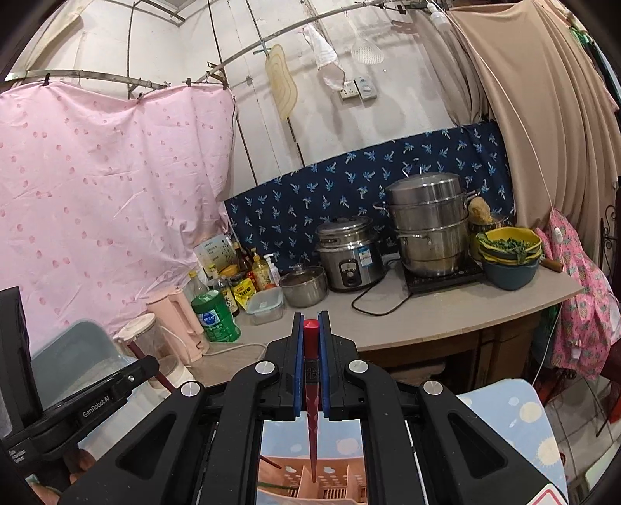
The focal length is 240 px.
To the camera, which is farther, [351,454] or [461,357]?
[461,357]

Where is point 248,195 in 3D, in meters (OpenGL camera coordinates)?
(-0.324, 0.337, -1.178)

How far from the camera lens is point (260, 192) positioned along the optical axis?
1.16 m

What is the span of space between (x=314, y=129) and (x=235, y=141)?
456 millimetres

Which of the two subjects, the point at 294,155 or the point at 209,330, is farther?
the point at 294,155

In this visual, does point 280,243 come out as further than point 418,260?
Yes

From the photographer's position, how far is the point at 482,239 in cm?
64.5

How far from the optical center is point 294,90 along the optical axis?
0.78 m

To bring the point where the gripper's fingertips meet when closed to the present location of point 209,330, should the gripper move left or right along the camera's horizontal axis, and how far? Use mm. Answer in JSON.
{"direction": "left", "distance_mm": 363}

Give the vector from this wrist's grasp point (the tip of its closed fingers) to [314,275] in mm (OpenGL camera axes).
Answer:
(7, -18, -786)

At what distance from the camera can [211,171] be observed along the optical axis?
3.512 ft

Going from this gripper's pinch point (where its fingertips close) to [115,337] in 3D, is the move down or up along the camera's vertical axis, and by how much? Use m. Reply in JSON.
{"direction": "down", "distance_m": 0.178}

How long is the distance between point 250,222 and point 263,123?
0.55 m

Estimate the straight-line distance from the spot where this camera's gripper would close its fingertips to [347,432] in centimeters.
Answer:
41.4

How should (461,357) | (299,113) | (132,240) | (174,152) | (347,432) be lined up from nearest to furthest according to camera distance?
(347,432)
(132,240)
(461,357)
(174,152)
(299,113)

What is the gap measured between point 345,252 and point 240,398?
81.8cm

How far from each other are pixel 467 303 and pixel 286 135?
110.8 centimetres

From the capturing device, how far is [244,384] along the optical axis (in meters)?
0.07

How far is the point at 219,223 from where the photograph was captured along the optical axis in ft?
3.94

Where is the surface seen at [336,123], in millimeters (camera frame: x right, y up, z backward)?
(122, 678, -1048)

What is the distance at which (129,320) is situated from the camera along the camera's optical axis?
60.1 centimetres

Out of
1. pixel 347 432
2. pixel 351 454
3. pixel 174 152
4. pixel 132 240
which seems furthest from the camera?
pixel 174 152

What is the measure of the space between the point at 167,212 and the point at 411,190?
945mm

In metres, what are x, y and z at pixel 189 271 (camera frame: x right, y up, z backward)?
(-0.544, -0.044, -0.974)

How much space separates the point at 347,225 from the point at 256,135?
0.76m

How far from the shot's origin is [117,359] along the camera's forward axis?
0.41 metres

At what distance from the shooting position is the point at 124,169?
2.135ft
